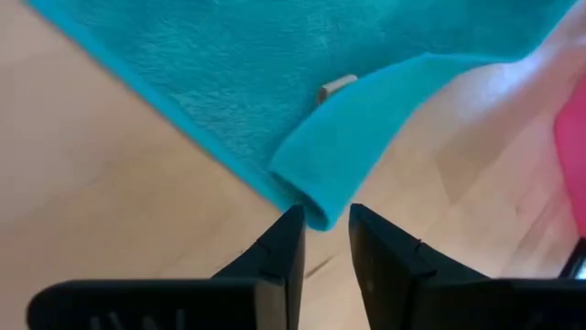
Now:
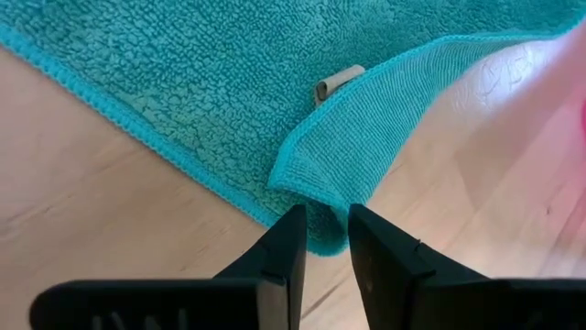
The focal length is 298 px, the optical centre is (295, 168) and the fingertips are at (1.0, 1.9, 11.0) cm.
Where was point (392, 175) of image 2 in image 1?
[378, 170]
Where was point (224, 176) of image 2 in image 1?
[245, 162]
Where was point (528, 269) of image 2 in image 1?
[498, 260]
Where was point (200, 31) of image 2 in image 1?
[232, 47]
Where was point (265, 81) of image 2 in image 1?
[279, 87]
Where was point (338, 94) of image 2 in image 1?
[337, 100]
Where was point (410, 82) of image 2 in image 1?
[397, 93]
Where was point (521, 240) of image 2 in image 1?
[492, 234]
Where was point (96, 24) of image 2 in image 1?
[155, 40]
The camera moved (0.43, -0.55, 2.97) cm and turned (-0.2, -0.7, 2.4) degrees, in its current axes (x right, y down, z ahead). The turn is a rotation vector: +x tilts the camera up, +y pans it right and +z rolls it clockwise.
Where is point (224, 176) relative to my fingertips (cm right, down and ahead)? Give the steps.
In image 1: (245, 162)
Lens distortion: small
Without the rotation = (245, 162) rotated by (0.2, 0.7, -2.4) degrees = (249, 163)
Shift in x = 249 − 224 = 25 px
Pixels from centre = 249 − 295 = -46 px
Depth = (focal length × move right − pixels from centre × move ahead) / shift = (298 × 0.43 − (-46) × 2.97) / 25 = (128.14 − (-136.62)) / 25 = 264.76 / 25 = 10.6 cm
Right of the camera = (x − centre x) × depth / focal length = (224 − 295) × 10.6 / 298 = -2.5 cm
Down from the camera = (y − centre y) × depth / focal length = (176 − 168) × 10.6 / 298 = 0.3 cm
Offset = (right, down, depth) − fingertips = (-2.5, 0.3, 10.6) − (1.0, 1.9, 11.0) = (-3.5, -1.6, -0.4) cm
Between the fingers? maybe
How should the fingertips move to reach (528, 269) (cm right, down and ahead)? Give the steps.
In image 1: (498, 260)
Lens distortion: small
Without the rotation = (498, 260) rotated by (0.2, 0.7, -2.4) degrees = (507, 251)
Shift in x = 507 − 528 = -21 px
Pixels from centre = 507 − 295 = 212 px
Depth = (focal length × move right − pixels from centre × move ahead) / shift = (298 × 0.43 − 212 × 2.97) / (-21) = (128.14 − 629.64) / (-21) = -501.5 / (-21) = 23.9 cm
Right of the camera ≈ 19.0 cm
Down from the camera ≈ 8.2 cm
Offset = (right, down, depth) − fingertips = (19.0, 8.2, 23.9) − (1.0, 1.9, 11.0) = (18.0, 6.3, 12.9) cm
Between the fingers? no
